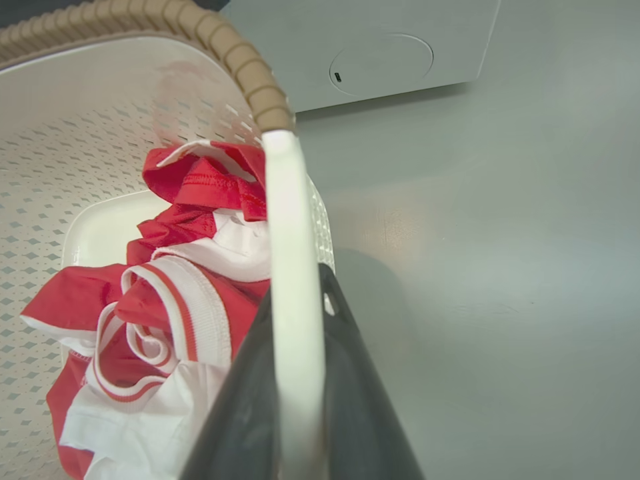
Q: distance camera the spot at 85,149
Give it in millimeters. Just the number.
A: 241
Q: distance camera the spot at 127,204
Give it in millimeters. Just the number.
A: 287
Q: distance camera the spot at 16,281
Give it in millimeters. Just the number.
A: 255
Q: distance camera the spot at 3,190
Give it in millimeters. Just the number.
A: 245
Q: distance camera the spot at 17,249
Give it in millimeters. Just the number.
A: 258
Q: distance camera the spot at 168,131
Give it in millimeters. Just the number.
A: 221
